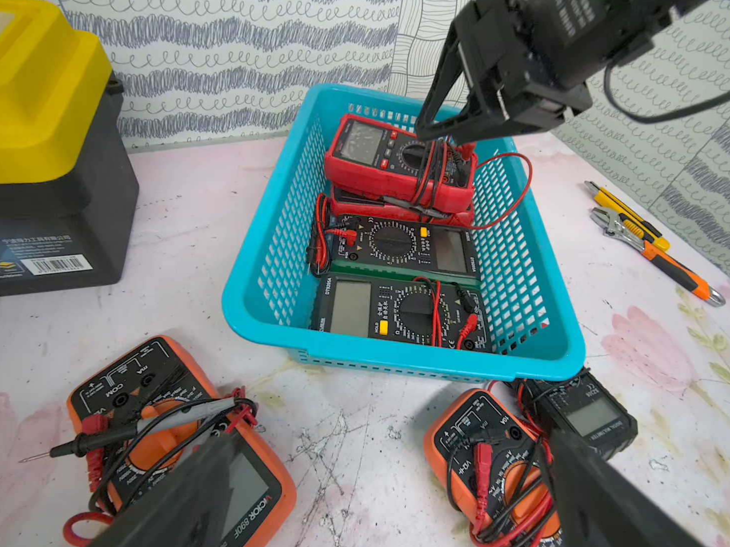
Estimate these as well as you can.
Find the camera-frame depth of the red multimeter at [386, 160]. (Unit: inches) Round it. 15 in
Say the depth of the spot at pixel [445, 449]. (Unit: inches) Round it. 10 in
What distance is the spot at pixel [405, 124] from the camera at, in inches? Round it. 18 in
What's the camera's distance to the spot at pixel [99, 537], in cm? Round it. 7 cm
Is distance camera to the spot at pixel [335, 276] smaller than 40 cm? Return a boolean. true
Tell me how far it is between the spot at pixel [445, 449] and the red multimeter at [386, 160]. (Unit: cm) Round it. 28 cm
